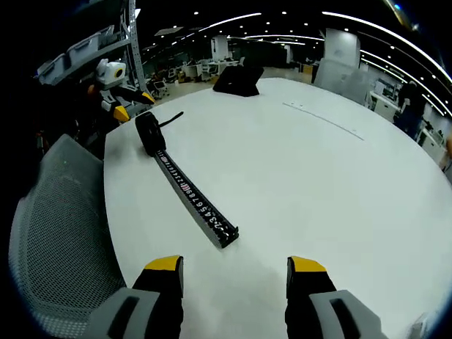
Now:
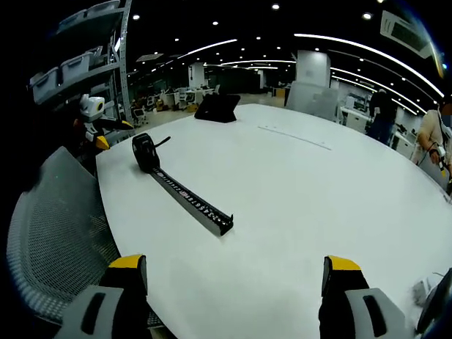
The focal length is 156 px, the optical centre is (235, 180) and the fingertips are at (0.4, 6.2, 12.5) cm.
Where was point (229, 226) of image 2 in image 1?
[233, 238]
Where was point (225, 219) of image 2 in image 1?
[229, 229]
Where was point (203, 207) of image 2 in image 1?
[205, 208]
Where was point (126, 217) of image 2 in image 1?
[124, 210]
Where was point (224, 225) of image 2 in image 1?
[227, 237]
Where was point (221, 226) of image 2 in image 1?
[223, 237]
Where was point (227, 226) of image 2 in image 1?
[230, 238]
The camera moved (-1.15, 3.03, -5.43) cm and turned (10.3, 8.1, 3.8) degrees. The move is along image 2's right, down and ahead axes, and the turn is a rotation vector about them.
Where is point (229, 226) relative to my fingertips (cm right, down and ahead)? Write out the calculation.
Match in image 1: (233, 238)
Lens distortion: small
Without the rotation = (233, 238) rotated by (-10.3, -8.1, -3.8) degrees = (215, 274)
Shift in y = 274 − 226 = 48 px
Pixels from centre = 274 − 180 = 94 px
Depth = (focal length × move down − pixels from centre × move ahead) ÷ shift = (156 × 3.03 − 94 × (-5.43)) ÷ 48 = (472.68 − (-510.42)) ÷ 48 = 983.1 ÷ 48 = 20.5 cm
Right of the camera ≈ -0.7 cm
Down from the camera ≈ 6.2 cm
From the fingertips = (right, down, depth) − fingertips = (-0.7, 6.2, 20.5) − (0.4, 6.2, 12.5) = (-1.1, 0.0, 8.0) cm
Would closing now pinch that exact spot? no
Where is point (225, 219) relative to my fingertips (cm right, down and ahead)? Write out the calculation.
Match in image 1: (229, 229)
Lens distortion: small
Without the rotation = (229, 229) rotated by (-10.3, -8.1, -3.8) degrees = (210, 264)
Shift in y = 264 − 219 = 45 px
Pixels from centre = 264 − 180 = 84 px
Depth = (focal length × move down − pixels from centre × move ahead) ÷ shift = (156 × 3.03 − 84 × (-5.43)) ÷ 45 = (472.68 − (-456.12)) ÷ 45 = 928.8 ÷ 45 = 20.6 cm
Right of the camera ≈ -1.3 cm
Down from the camera ≈ 5.3 cm
From the fingertips = (right, down, depth) − fingertips = (-1.3, 5.3, 20.6) − (0.4, 6.2, 12.5) = (-1.7, -0.9, 8.1) cm
Would closing now pinch that exact spot? no
